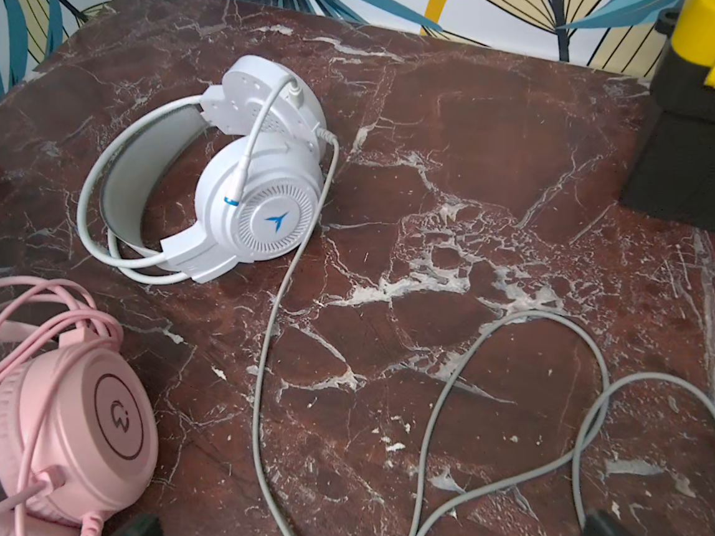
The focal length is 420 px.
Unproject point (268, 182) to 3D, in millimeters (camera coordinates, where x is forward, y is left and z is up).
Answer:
(294, 61, 54)

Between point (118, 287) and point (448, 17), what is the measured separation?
1.446 feet

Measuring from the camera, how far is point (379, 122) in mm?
430

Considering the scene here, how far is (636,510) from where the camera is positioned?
0.782 ft

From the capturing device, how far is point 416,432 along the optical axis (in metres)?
0.28

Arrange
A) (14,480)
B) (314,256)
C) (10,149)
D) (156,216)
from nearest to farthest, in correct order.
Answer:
1. (14,480)
2. (314,256)
3. (156,216)
4. (10,149)

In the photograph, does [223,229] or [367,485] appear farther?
[223,229]

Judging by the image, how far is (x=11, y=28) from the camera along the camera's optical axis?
0.60m

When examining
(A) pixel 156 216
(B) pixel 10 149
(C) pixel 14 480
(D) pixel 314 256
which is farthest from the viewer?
(B) pixel 10 149

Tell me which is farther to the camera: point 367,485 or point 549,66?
point 549,66

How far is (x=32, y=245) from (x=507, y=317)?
439mm

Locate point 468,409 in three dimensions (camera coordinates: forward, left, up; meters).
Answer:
(0.281, -0.075, -0.091)

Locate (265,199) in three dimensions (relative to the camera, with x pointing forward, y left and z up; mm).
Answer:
(303, 65, 45)

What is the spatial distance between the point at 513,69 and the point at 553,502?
1.249ft

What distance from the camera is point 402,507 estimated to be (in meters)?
0.26

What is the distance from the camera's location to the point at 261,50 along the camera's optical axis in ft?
1.71

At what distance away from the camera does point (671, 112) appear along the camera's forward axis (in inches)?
10.17

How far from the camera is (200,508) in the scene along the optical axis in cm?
27.4

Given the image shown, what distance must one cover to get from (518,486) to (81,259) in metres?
0.41

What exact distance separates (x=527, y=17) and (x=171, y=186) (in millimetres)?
402

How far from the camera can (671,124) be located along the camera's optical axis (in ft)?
0.87

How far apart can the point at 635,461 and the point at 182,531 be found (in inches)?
11.44

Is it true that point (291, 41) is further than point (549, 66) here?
Yes
